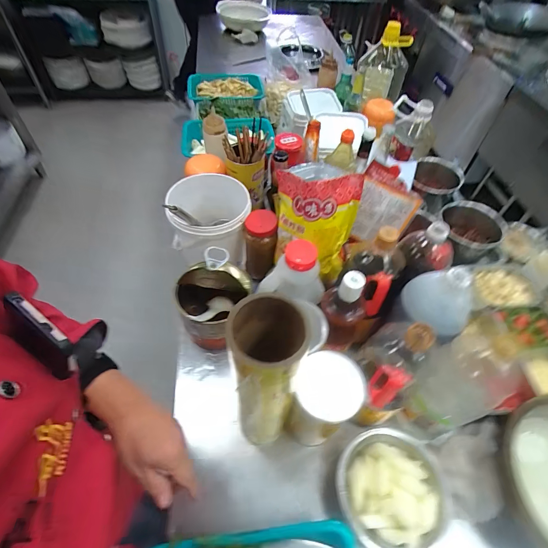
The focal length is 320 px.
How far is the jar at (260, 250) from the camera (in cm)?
74.3
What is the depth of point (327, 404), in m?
0.50
